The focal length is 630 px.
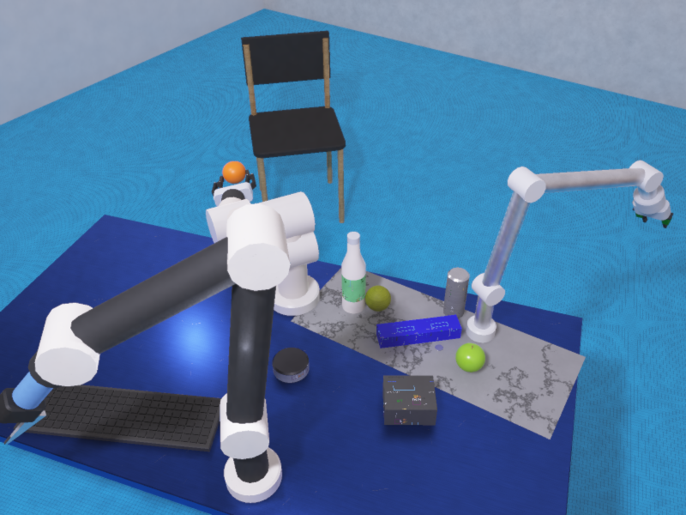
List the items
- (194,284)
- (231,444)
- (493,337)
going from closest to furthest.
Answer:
(194,284)
(231,444)
(493,337)

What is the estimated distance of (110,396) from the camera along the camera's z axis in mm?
1423

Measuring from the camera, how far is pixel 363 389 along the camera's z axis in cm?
144.8

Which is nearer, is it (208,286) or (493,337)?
(208,286)

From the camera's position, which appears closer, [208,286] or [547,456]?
[208,286]

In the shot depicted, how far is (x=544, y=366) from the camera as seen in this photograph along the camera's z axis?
149.0cm

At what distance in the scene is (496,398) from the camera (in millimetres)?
1422

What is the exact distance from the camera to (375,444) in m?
1.336

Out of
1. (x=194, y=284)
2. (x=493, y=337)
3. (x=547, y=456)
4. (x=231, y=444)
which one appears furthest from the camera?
(x=493, y=337)

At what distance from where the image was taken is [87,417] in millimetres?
1377

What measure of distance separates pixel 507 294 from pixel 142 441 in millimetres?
1920

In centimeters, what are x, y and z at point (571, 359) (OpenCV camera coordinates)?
(54.3, 24.1, 150.7)

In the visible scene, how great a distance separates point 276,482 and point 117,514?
110.6cm

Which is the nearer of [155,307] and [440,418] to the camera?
[155,307]

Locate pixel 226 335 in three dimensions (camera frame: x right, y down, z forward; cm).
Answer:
(-29.0, 19.4, 158.3)

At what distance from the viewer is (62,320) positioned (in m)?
0.951

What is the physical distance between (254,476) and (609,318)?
2.009m

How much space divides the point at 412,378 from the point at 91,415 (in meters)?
0.706

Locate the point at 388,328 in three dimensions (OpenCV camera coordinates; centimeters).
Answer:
(10.9, 17.2, 154.3)

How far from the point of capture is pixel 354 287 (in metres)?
1.577

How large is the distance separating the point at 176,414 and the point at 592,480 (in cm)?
148.6

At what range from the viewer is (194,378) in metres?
1.479

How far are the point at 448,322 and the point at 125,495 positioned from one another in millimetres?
1306
